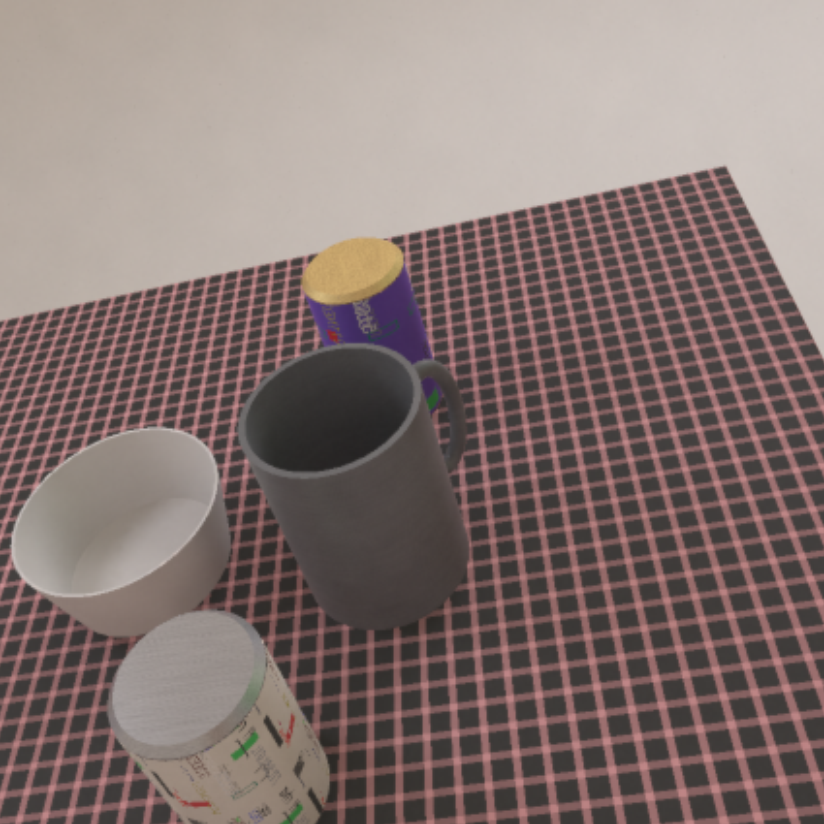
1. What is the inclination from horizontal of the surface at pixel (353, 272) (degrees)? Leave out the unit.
0
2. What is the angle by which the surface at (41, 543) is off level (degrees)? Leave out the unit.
78
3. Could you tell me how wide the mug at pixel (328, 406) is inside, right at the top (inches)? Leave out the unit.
4
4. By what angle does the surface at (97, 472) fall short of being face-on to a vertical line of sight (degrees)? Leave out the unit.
78
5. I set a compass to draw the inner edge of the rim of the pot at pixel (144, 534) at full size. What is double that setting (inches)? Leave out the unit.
5
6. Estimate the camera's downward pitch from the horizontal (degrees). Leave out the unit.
42
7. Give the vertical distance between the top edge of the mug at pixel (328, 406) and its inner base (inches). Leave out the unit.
5
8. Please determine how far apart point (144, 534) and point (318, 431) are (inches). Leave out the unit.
6
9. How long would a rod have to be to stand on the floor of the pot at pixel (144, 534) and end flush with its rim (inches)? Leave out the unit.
2
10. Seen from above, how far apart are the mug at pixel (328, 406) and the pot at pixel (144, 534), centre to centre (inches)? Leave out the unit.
6
